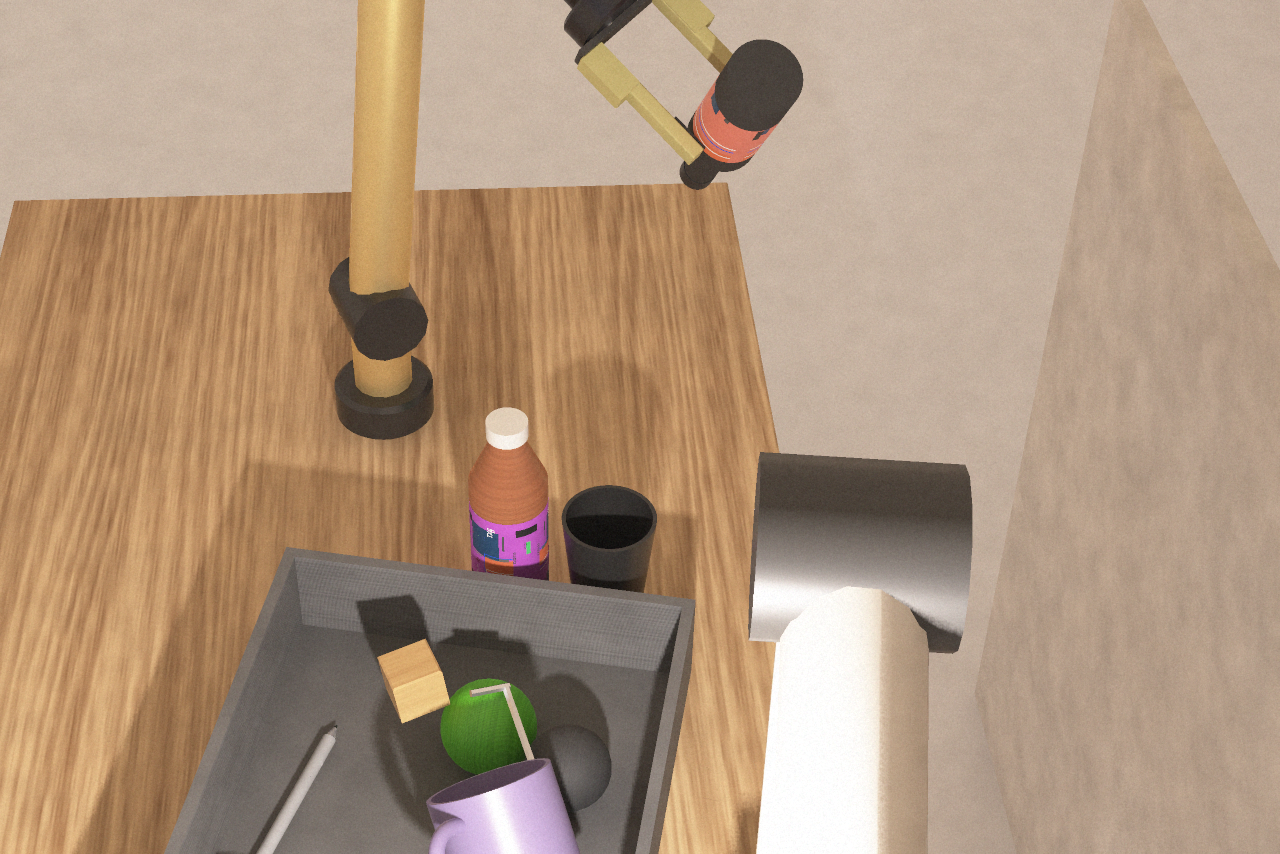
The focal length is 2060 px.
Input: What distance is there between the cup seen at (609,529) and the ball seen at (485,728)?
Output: 21 centimetres
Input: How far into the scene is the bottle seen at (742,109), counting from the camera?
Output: 157 centimetres
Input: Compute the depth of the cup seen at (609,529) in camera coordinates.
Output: 154 centimetres
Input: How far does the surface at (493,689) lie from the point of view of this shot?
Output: 140 centimetres
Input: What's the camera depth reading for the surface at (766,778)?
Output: 103 centimetres
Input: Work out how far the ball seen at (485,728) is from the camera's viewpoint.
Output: 139 centimetres
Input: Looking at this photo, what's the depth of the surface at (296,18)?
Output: 369 centimetres
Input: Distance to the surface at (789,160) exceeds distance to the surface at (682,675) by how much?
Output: 197 centimetres
